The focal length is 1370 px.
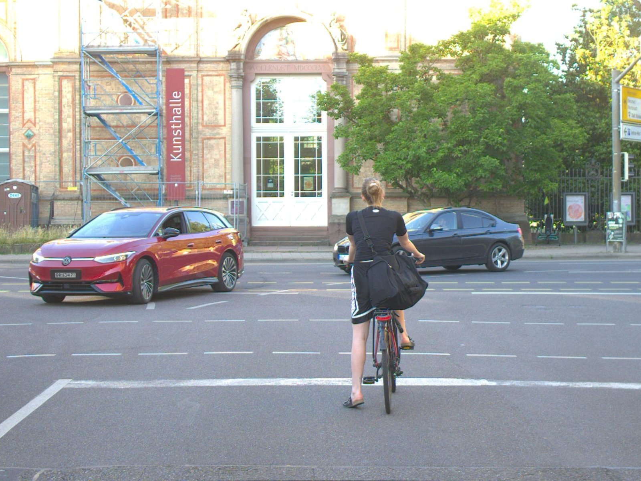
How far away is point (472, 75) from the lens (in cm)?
4766

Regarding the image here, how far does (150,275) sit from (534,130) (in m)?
24.5

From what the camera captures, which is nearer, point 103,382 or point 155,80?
point 103,382

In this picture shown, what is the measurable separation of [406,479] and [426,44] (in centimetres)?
4067

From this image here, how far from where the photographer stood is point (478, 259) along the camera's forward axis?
29934 millimetres

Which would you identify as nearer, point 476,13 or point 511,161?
point 511,161

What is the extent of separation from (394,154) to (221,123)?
609 centimetres

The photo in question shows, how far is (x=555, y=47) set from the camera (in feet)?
147

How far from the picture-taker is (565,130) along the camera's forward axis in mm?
43306

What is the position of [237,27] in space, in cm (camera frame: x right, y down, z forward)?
(-287, -732, 4759)

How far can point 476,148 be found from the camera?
42.1m

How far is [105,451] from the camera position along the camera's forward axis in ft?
28.7

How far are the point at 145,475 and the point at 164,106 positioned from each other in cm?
3814

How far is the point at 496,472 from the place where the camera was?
814cm

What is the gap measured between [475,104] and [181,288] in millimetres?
21922

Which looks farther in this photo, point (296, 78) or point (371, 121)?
point (296, 78)

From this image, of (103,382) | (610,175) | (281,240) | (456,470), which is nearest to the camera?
(456,470)

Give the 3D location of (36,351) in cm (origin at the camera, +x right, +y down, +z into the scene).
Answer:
(-307, 119, 1481)

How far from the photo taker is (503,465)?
325 inches

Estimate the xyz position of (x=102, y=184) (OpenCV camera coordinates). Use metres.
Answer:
(-7.55, -1.93, 47.47)

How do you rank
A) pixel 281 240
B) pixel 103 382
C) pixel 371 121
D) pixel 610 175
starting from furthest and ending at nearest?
pixel 610 175, pixel 281 240, pixel 371 121, pixel 103 382

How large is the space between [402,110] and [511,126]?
377 centimetres

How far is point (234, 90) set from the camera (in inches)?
1875
